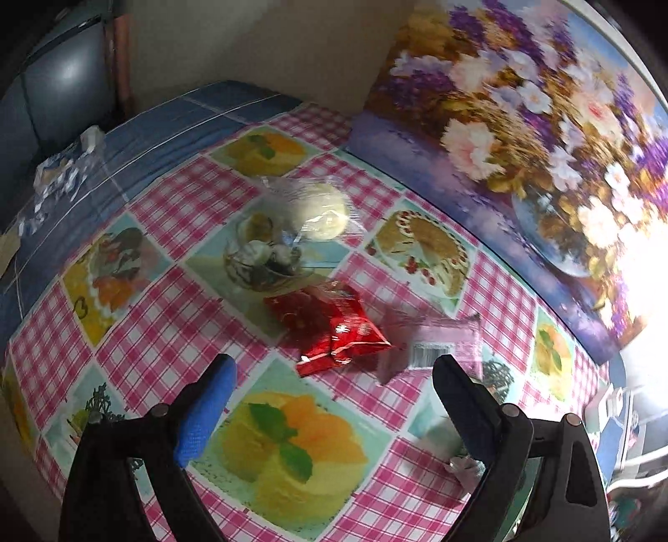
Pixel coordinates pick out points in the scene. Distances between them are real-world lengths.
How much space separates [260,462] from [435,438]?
14.3 cm

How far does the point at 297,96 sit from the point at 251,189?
1.027 ft

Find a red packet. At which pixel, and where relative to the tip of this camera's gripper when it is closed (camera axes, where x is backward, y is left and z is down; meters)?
[334, 329], offset (-0.028, -0.001, -0.007)

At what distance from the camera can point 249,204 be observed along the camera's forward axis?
0.254 meters

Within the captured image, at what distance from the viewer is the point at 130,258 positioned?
197 millimetres

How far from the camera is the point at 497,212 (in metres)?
0.269

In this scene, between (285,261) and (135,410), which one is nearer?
(135,410)

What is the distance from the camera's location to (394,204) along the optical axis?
29.5 cm

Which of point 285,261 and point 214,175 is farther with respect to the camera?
point 214,175

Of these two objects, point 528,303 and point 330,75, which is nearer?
point 528,303

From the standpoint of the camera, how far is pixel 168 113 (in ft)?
1.096

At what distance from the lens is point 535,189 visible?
0.730 ft

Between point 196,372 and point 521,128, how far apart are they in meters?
0.411

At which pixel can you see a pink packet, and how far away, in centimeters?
(439, 346), 18.0 centimeters

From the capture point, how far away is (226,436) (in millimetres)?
152

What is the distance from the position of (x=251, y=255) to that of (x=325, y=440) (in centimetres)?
17.0

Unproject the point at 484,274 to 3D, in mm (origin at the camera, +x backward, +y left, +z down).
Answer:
(-275, -187, -15)

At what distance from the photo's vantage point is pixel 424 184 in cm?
30.3

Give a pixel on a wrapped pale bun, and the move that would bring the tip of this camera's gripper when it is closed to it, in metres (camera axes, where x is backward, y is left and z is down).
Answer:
[319, 207], offset (-0.085, 0.012, -0.104)

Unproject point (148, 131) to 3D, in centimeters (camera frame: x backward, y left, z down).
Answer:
(-29.9, 32.3, -27.1)
